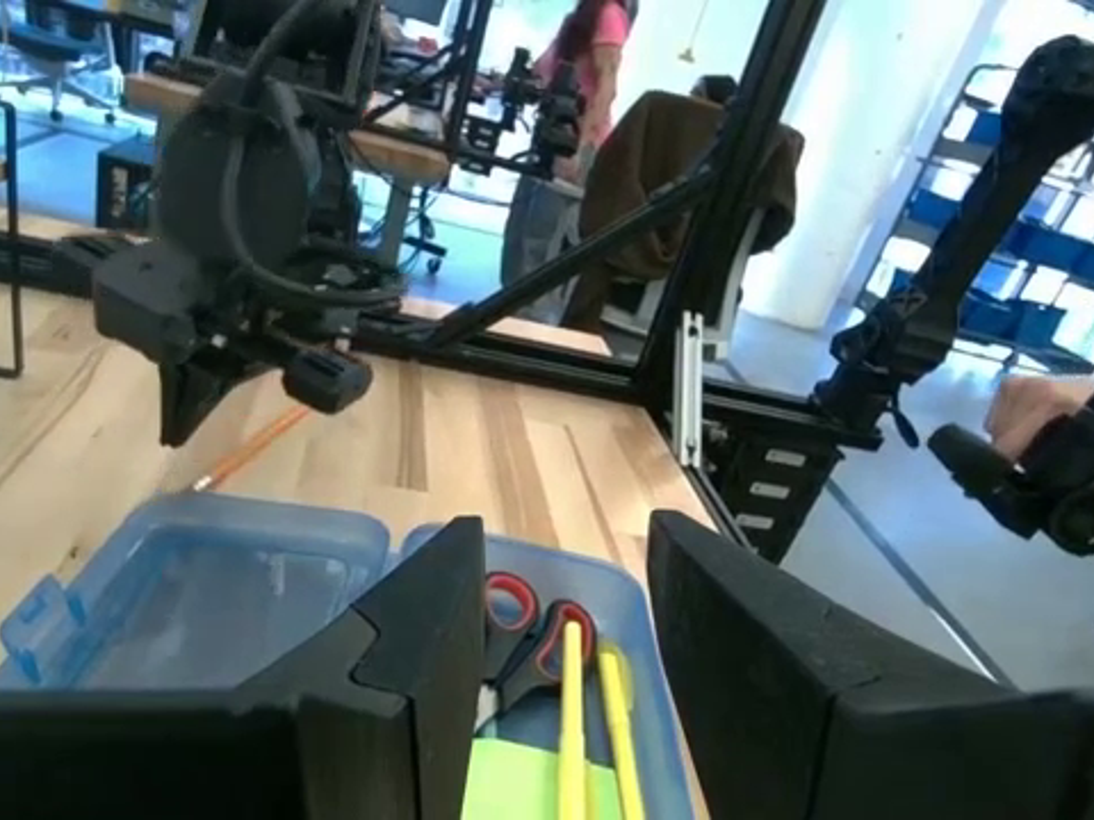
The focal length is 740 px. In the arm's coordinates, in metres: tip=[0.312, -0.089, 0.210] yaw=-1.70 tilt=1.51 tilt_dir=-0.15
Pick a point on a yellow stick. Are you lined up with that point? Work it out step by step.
Yellow stick: at (573, 741)
Where the gripper would land if lowered vertically: below the picture
Offset right in the picture ≈ 0.081 m
Offset up in the picture ≈ 0.156 m
Picture right, in the arm's axes = (cos(yaw), sin(yaw)) = (cos(-1.70), sin(-1.70)) = (-0.129, -0.992)
Picture up, in the arm's axes = (-sin(yaw), cos(yaw)) = (0.992, -0.129)
Move = offset right · picture right + offset up · picture up = 0.081 · (-0.129, -0.992) + 0.156 · (0.992, -0.129) = (0.144, -0.100) m
New position = tip + move = (0.312, -0.089) + (0.144, -0.100) = (0.456, -0.189) m
Length of the move = √(0.144² + (-0.100)²) = 0.175 m
Lined up (within 0.02 m)? 0.175 ≥ 0.02, so no
